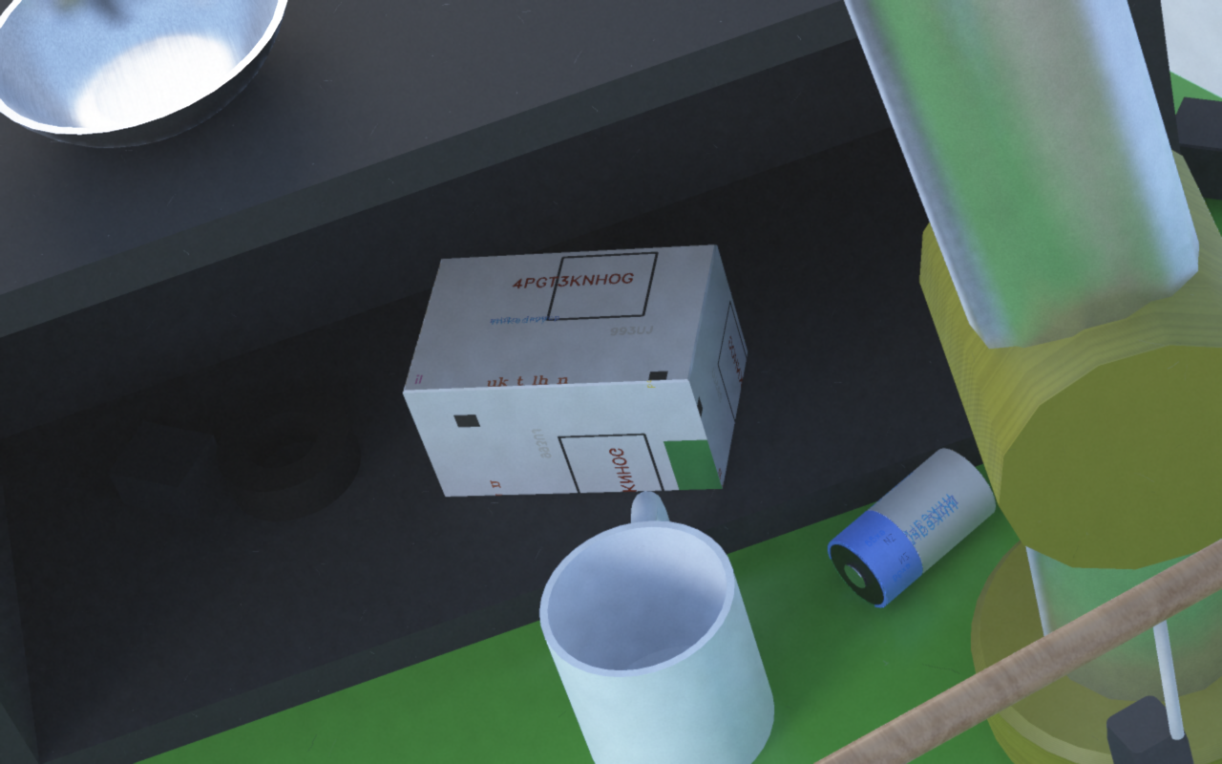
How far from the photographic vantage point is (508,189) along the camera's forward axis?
128.8cm

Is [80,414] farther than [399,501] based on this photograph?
Yes

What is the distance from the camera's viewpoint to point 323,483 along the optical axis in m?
1.227

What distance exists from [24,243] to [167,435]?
0.789ft

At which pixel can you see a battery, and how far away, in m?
(912, 527), 1.136 m

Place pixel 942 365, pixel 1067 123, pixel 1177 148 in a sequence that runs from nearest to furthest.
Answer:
1. pixel 1067 123
2. pixel 1177 148
3. pixel 942 365

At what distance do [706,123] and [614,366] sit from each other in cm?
17.5

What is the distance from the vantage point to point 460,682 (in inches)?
46.27

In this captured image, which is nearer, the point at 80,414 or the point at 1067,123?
the point at 1067,123

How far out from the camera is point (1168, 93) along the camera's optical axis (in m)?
1.081

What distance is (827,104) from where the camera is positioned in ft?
4.265

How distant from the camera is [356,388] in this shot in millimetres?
1281

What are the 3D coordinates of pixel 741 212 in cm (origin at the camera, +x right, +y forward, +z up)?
(5.8, 130.2, 7.5)

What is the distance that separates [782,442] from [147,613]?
0.894ft

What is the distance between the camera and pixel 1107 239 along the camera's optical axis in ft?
2.914

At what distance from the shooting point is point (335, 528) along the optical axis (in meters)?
1.225

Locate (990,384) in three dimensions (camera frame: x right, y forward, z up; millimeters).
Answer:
(121, 938, -1)

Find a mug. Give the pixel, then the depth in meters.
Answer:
[650,621], 1.144 meters

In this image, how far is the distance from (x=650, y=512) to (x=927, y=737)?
0.409 m
